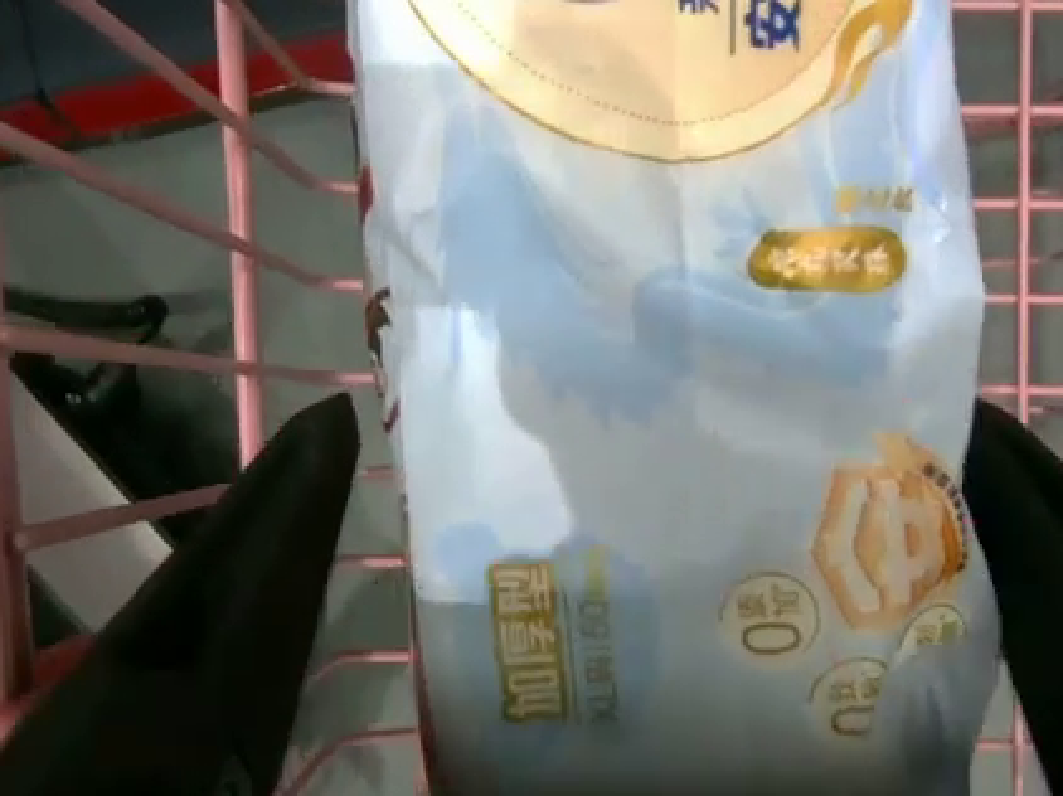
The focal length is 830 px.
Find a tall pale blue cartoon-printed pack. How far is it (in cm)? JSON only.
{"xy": [676, 268], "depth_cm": 9.6}
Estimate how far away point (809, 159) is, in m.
0.096
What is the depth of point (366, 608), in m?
0.829
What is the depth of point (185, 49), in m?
0.704
